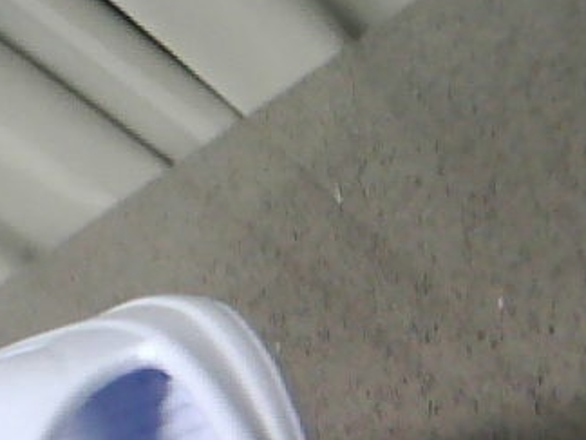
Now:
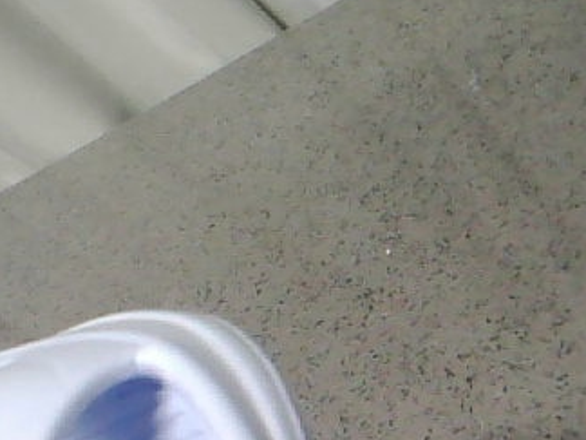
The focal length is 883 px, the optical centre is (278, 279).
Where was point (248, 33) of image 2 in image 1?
[138, 171]
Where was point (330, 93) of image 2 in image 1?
[216, 215]
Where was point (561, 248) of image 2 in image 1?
[422, 324]
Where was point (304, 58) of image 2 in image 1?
[191, 188]
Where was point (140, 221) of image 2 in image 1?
hidden
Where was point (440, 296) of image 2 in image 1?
[326, 380]
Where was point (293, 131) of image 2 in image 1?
[186, 252]
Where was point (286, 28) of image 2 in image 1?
[173, 163]
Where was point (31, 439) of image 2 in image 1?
moved
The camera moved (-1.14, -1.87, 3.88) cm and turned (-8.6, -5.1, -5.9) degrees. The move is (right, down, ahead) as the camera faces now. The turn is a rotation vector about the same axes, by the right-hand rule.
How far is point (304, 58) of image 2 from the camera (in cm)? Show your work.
Same point in image 1: (191, 188)
Lens distortion: small
With the camera's turn undone = (191, 188) rotated by (8.6, 5.1, 5.9) degrees = (286, 47)
Shift in x = 286 - 304 = -18 px
Pixels from centre = 286 - 278 = 8 px
Depth = (focal length · move right - pixels from centre · move ahead) / shift = (883 · (-1.14) - 8 · 3.88) / (-18) = (-1006.62 - 31.04) / (-18) = -1037.66 / (-18) = 57.6 cm
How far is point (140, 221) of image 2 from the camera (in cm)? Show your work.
Same point in image 1: hidden, so can't triangulate
Depth by eye ≈ 61.4 cm
